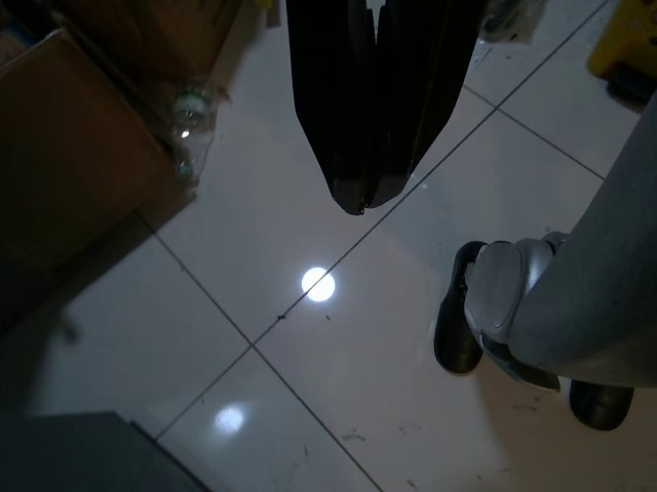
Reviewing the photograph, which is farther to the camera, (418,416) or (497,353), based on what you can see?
(418,416)

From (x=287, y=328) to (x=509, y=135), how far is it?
459 mm

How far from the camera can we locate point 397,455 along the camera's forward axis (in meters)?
0.590

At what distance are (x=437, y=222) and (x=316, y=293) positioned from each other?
0.216 metres

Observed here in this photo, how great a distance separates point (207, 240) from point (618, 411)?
2.083ft

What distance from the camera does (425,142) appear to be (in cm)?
7.6

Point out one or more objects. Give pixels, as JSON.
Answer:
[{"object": "cardboard box", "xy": [71, 165]}]

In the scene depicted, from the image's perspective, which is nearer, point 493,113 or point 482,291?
point 482,291

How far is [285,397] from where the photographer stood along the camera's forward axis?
626 mm

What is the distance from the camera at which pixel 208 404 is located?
64.2 cm

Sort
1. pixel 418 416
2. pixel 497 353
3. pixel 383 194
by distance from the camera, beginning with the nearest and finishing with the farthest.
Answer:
1. pixel 383 194
2. pixel 497 353
3. pixel 418 416

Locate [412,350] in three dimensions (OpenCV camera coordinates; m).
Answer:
(0.123, 0.161, 0.615)

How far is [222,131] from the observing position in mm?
716

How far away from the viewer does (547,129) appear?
25.33 inches

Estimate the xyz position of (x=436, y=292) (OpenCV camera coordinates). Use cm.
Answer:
(15.9, 7.6, 61.3)

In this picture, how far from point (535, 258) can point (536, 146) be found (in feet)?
1.482

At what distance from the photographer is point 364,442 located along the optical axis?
23.55 inches

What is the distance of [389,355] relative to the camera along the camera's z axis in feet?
2.034
